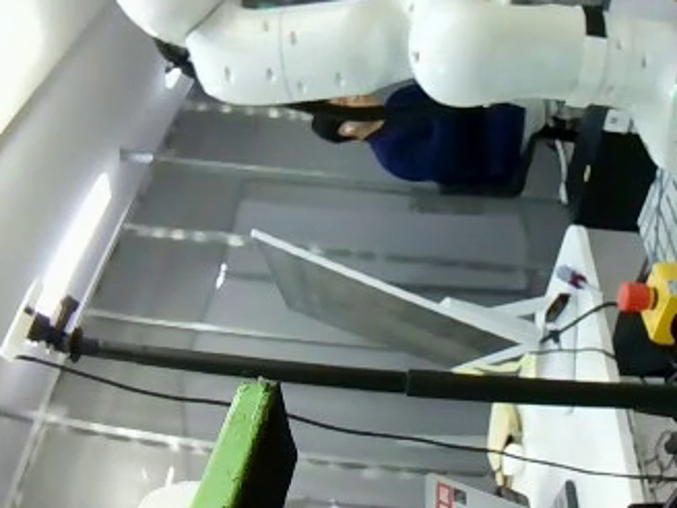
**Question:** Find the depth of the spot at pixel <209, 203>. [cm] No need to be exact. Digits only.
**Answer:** 403

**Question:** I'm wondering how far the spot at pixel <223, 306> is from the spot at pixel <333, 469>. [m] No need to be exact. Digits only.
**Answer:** 1.04

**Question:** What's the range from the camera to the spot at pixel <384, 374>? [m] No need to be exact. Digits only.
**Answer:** 0.60

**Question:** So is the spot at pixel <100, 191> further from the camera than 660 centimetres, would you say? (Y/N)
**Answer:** N

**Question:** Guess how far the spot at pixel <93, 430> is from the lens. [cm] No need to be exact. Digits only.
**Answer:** 300

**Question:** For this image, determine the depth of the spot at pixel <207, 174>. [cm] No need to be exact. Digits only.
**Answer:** 418

